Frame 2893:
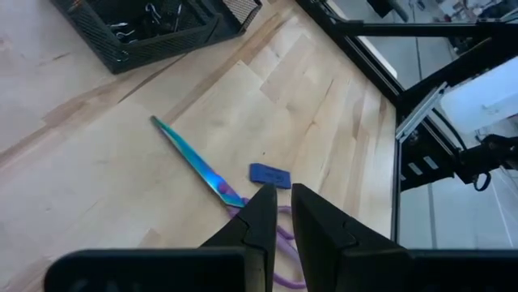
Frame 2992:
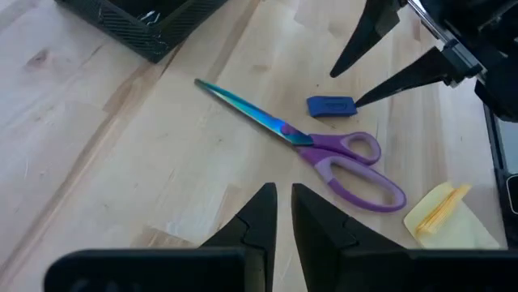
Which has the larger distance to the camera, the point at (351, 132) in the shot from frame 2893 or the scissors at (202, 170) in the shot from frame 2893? the point at (351, 132) in the shot from frame 2893
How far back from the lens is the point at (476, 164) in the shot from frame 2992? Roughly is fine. 0.29 m
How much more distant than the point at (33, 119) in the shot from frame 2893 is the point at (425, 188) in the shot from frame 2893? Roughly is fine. 2.29 m
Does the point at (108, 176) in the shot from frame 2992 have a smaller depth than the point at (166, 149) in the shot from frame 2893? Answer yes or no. yes
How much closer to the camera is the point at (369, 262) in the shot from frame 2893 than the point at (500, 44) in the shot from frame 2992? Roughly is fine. 0.14 m
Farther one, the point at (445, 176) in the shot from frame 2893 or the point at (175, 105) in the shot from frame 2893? the point at (445, 176) in the shot from frame 2893
